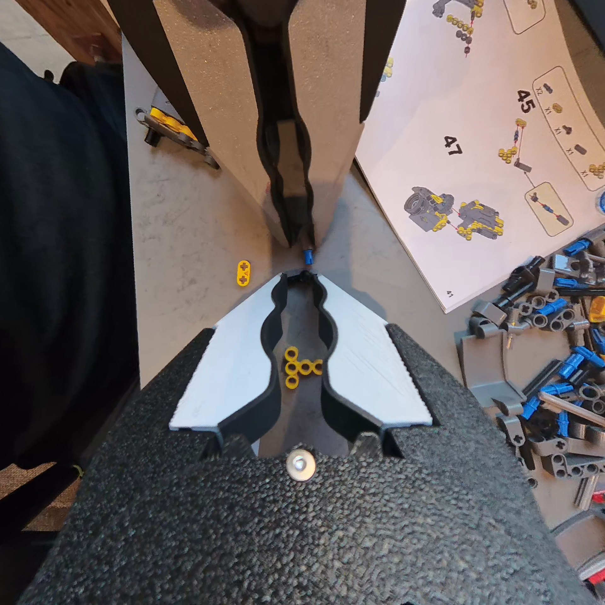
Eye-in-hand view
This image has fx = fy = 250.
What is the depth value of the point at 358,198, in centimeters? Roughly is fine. 15 cm
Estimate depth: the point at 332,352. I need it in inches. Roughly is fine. 4 in
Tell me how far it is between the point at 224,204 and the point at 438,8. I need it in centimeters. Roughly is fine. 16 cm
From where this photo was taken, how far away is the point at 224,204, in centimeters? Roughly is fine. 16 cm
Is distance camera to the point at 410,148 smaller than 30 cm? yes
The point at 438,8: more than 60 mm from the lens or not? yes
